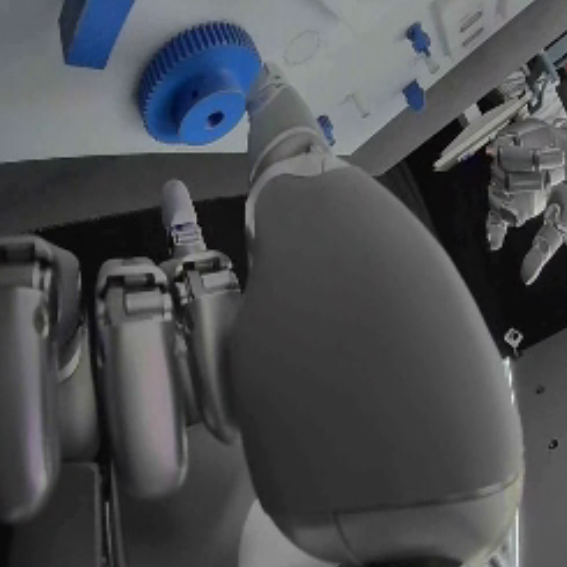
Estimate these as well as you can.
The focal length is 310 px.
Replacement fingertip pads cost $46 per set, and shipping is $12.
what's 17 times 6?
It's 102
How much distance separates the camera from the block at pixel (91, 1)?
4.9 cm.
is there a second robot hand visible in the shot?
Yes, there's another robot hand on the right side.
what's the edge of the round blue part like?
Ridged with teeth
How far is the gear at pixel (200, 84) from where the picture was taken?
11.0 cm.
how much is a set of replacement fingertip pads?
A set of fingertip pads costs $46.
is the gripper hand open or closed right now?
The hand is open, with its thumb and fingers apart.
